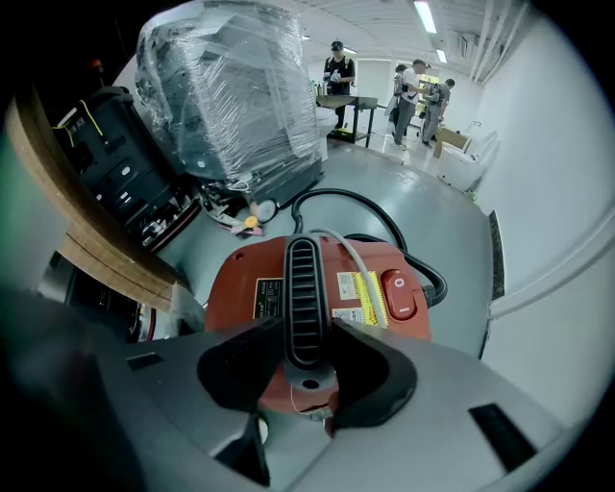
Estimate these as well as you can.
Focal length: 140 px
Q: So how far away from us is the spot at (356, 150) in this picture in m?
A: 1.347 m.
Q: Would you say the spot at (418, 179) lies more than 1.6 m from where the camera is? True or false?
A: False.
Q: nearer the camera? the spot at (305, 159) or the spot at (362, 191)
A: The spot at (305, 159).
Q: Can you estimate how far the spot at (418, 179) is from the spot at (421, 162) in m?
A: 1.293 m.
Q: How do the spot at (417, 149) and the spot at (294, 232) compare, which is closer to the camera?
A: The spot at (294, 232).
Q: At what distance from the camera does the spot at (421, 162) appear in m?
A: 1.739 m.
